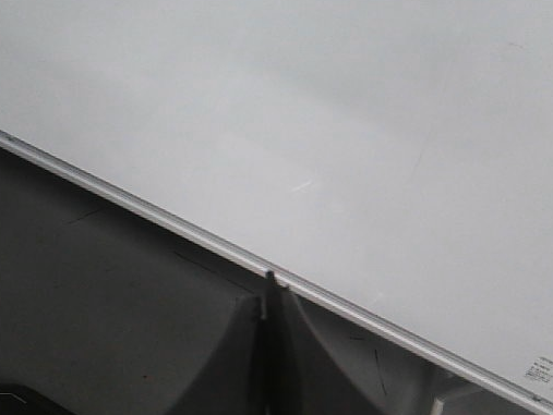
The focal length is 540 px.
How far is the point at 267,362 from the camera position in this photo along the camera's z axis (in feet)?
0.292

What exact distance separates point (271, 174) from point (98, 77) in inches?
6.68

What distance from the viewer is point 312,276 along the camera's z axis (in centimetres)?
47.9

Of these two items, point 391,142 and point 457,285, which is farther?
point 457,285

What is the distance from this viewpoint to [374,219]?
0.432m

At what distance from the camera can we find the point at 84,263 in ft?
3.932

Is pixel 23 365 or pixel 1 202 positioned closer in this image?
pixel 23 365

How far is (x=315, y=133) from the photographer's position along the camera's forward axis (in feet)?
1.358

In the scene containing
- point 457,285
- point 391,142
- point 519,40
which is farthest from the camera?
point 457,285

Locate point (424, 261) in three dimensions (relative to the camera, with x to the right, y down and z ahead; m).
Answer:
(0.118, 0.043, 0.435)

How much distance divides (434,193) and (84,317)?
94.5 cm

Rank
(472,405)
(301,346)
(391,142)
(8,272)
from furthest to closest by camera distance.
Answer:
(8,272) > (472,405) > (391,142) > (301,346)

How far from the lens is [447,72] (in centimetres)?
36.2

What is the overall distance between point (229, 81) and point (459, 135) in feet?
0.576

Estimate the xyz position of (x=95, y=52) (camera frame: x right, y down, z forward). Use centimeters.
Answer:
(-15.1, -12.9, 44.2)

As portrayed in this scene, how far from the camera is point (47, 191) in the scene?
126.0 centimetres

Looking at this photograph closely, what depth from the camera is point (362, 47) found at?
0.372 metres

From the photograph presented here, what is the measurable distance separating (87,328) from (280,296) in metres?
1.129

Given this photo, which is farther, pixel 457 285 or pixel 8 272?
pixel 8 272

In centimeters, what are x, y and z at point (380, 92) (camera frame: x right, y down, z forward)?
(7.4, -8.2, 38.3)

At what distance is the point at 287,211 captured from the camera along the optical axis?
0.456 meters

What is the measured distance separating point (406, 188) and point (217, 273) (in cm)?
85.1

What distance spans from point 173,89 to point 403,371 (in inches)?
36.29
